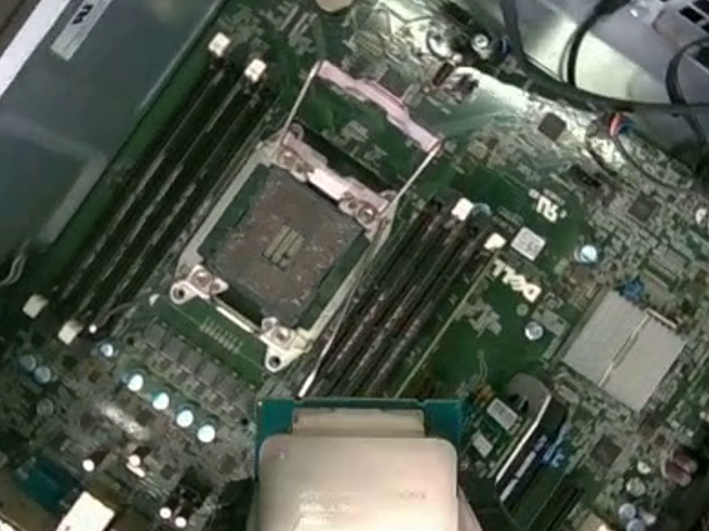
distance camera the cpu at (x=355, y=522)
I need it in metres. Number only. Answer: 0.155
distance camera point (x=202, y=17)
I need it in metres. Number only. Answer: 0.328
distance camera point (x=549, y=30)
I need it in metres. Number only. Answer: 0.361
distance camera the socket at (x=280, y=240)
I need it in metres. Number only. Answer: 0.341
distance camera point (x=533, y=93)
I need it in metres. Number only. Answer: 0.347
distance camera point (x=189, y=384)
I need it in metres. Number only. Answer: 0.342
